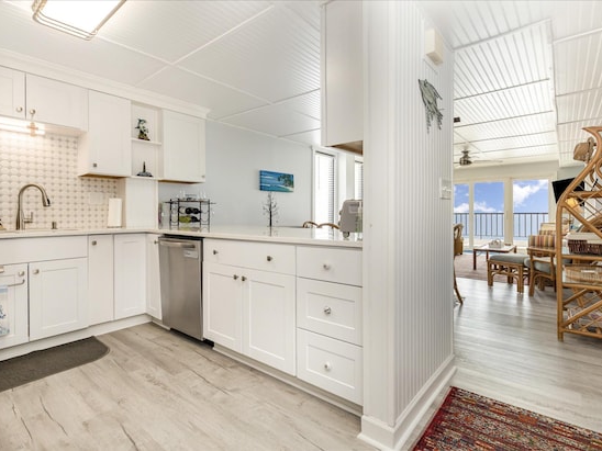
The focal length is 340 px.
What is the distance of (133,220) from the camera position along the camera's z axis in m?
3.42

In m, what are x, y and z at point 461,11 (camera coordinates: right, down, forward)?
(0.99, -1.32, 2.10)

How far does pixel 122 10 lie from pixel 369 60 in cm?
164

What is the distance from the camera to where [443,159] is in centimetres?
213

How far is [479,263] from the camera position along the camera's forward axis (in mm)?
7247

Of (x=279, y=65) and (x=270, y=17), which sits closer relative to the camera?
(x=270, y=17)

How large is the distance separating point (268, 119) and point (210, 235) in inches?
95.4

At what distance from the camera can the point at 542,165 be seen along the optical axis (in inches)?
351

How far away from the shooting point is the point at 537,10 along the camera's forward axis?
7.01 ft

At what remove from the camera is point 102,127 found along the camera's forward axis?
312cm

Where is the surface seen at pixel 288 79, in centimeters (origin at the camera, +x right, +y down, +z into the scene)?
(-12, -136, 315)

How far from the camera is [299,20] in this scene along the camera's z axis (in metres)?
2.24

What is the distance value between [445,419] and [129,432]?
1.57 meters

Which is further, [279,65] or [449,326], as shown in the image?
[279,65]

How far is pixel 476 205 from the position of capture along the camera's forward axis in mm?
10220

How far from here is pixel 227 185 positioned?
15.1 feet

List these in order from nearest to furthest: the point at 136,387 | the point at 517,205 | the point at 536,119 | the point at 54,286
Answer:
the point at 136,387, the point at 54,286, the point at 536,119, the point at 517,205

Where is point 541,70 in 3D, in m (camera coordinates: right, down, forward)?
(2.14, -1.38, 3.06)

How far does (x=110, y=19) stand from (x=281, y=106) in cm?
202

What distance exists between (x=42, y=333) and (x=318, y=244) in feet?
7.59

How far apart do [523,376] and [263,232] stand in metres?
1.99

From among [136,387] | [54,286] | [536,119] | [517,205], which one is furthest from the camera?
[517,205]

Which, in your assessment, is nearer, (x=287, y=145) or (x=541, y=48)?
(x=541, y=48)
